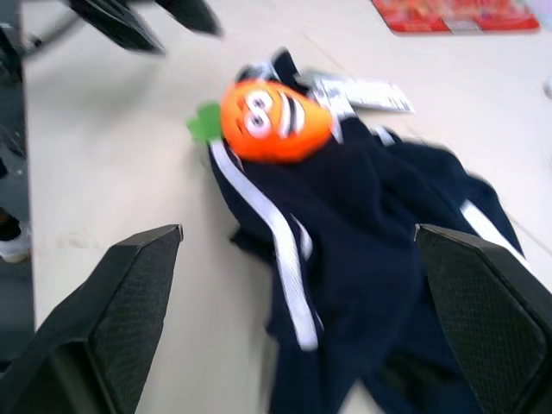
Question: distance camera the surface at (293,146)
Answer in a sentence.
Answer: The distance from the camera to the surface at (293,146) is 0.272 m.

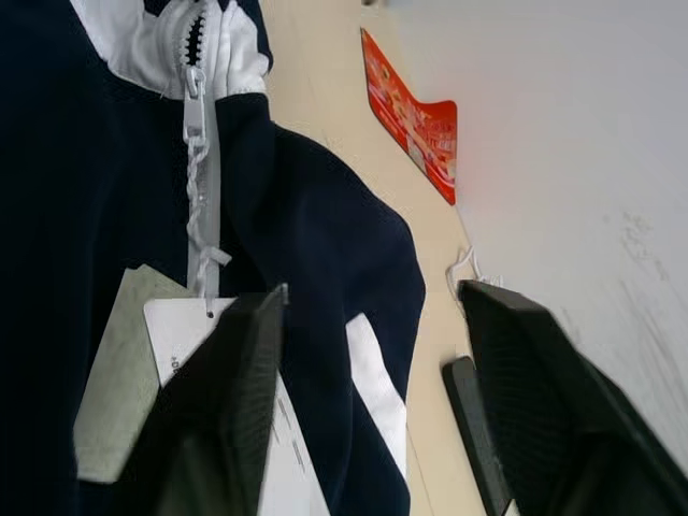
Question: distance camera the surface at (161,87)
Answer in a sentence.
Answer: The distance from the camera to the surface at (161,87) is 0.193 m.

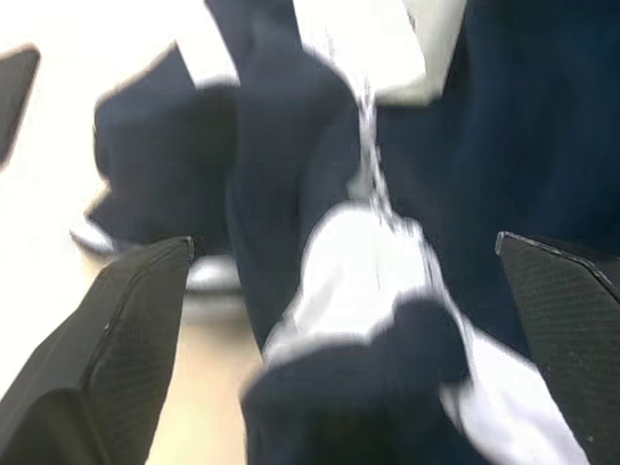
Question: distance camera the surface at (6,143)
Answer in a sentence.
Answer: The distance from the camera to the surface at (6,143) is 0.353 m.

